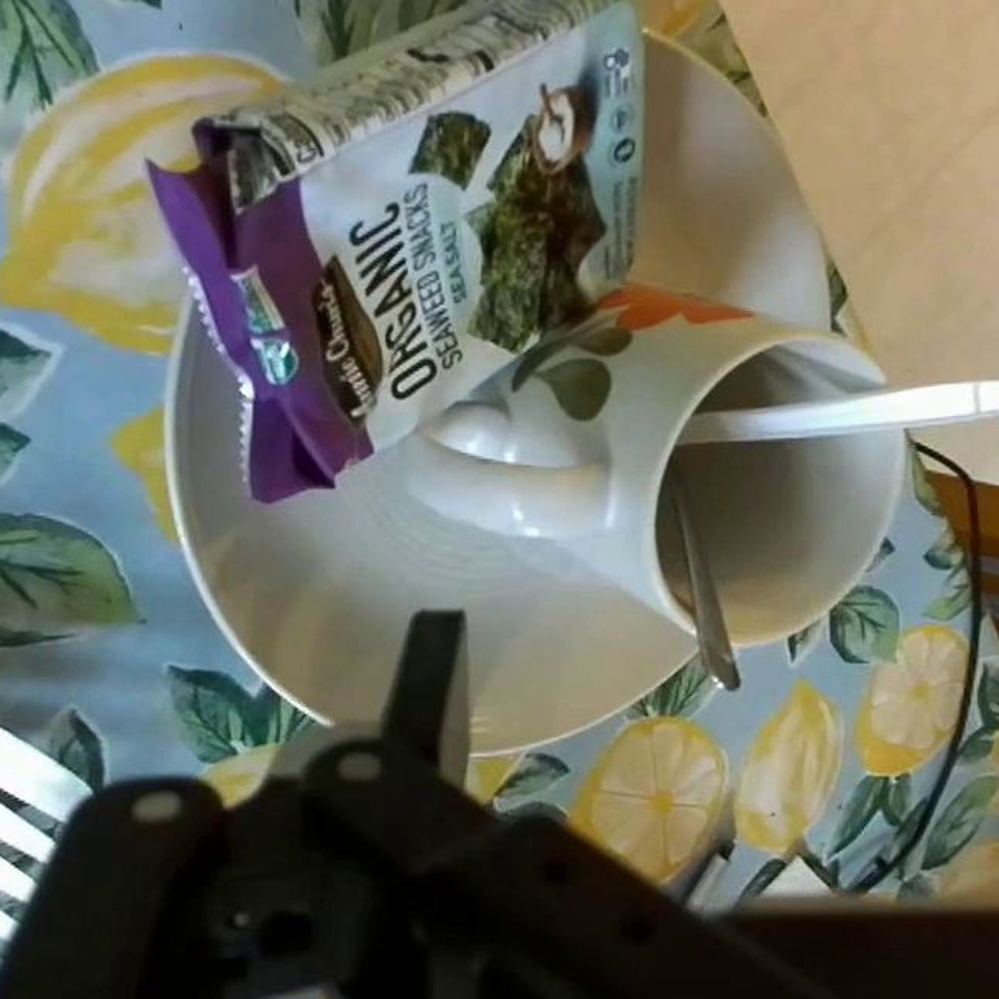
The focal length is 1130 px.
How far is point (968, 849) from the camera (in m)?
0.592
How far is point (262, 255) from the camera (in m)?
0.220
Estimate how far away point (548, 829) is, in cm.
9.7
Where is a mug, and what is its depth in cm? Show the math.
Pixel: (546, 430)
Edges: (604, 577), (732, 308)
Span in the image = sqrt((732 - 604)^2 + (577 - 308)^2) = 298 px
Real span ≈ 7.5 cm
Depth = focal length * real span / span in the image = 1130 * 7.5 / 298 = 28.4 cm
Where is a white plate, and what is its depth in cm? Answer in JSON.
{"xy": [319, 566], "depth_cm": 32.5}
